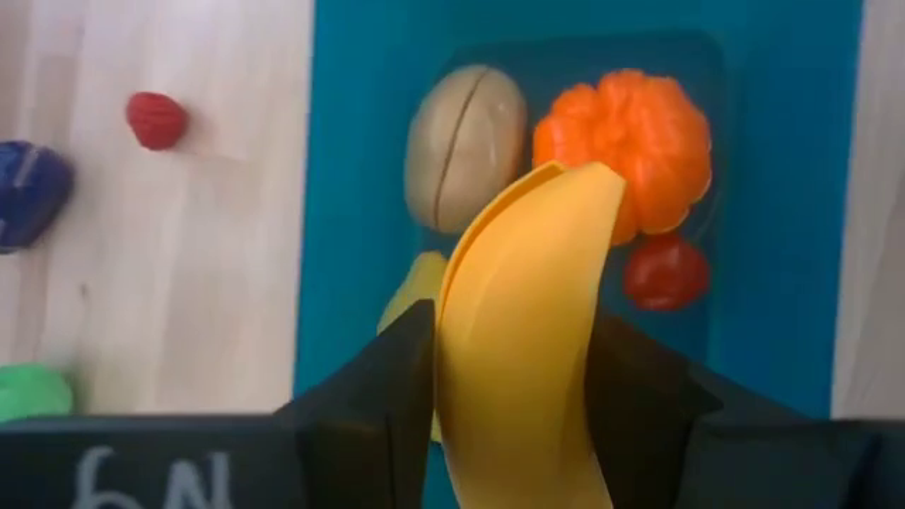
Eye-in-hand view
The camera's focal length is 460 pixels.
If someone wrongly assumed the red tomato at 668,270 and the banana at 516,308 were equally far from the camera, would they overestimate or underestimate how big the banana is compared with the red tomato at 668,270? -> overestimate
If this photo were printed on thin paper and held up to a light, would the red tomato at 668,270 look to the left or right of the banana when seen from the front? -> right
If I add a logo on one half, which half keeps it off the orange pumpkin, right or left? -> left
Should a gripper that must stay clear of the red tomato at 668,270 avoid moving right from the banana, as seen by the camera? -> yes
If this photo were flipped upside down, would the orange pumpkin appear below the banana? -> yes
Were the photo printed and hung upside down on a wall, which of the orange pumpkin or the banana would be seen nearer the ceiling? -> the banana
